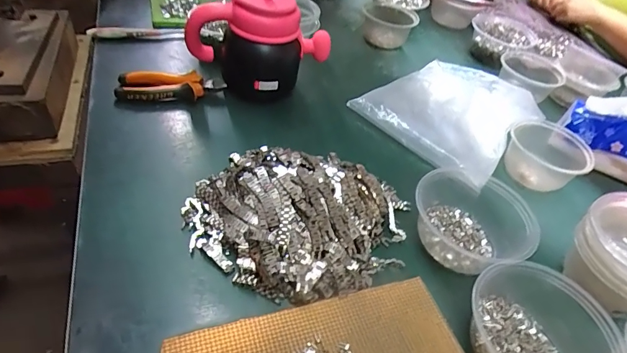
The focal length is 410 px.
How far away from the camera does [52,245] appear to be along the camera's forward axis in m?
1.13

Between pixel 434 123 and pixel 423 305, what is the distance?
0.32 metres

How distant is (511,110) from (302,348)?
20.69 inches

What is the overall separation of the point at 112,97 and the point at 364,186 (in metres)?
0.37

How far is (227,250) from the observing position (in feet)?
1.39

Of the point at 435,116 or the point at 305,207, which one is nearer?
the point at 305,207

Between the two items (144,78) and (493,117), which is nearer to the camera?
(144,78)

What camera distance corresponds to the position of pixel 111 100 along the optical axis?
0.57m

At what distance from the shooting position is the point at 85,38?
66.0cm

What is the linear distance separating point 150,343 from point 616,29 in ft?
3.48

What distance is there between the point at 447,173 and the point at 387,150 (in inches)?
5.43

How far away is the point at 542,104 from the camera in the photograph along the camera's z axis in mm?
777

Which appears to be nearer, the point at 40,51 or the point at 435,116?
the point at 40,51

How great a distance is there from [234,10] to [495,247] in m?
0.44

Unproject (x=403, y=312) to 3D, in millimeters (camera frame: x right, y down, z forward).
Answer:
(91, 136, 407)

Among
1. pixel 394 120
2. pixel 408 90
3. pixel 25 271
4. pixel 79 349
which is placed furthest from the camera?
pixel 25 271

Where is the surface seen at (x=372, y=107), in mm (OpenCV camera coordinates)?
(92, -106, 628)

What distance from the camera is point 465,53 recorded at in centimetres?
89.9

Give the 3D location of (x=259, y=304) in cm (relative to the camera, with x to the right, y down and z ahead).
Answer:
(-5.3, 12.5, 39.8)

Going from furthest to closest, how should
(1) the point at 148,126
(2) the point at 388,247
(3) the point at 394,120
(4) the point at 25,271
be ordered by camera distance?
1. (4) the point at 25,271
2. (3) the point at 394,120
3. (1) the point at 148,126
4. (2) the point at 388,247

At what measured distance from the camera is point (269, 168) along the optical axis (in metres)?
0.47

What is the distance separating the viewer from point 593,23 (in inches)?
36.53

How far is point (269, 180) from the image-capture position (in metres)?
0.44
